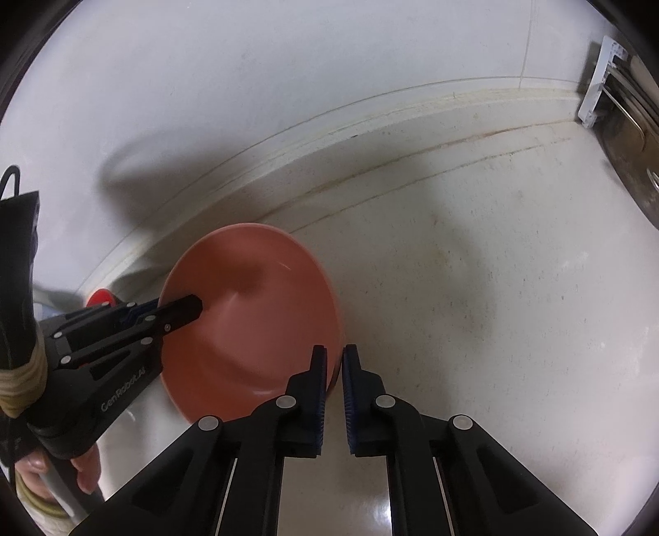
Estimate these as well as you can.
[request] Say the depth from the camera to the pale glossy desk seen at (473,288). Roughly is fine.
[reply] approx. 15 cm
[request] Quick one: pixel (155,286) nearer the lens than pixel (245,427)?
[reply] no
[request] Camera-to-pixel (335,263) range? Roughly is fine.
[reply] approx. 18 cm
